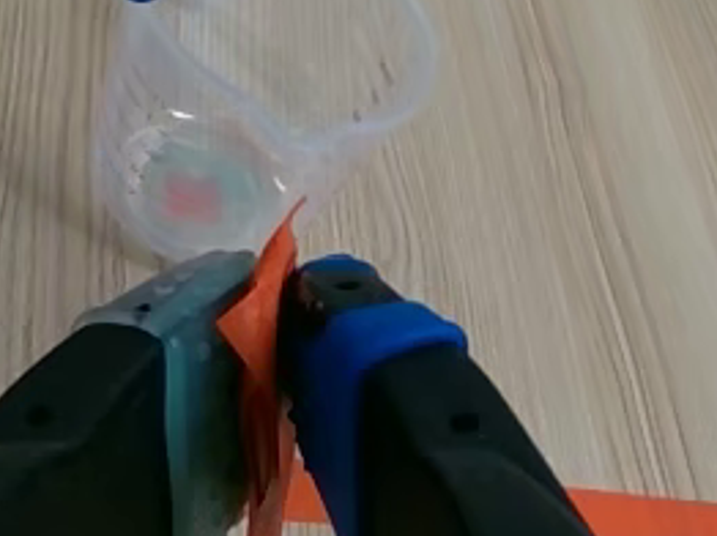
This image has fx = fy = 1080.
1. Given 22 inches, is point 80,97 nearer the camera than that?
Yes.
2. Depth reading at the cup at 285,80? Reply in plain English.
The depth is 16.1 inches.
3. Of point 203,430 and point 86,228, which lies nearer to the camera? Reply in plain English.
The closer one is point 203,430.
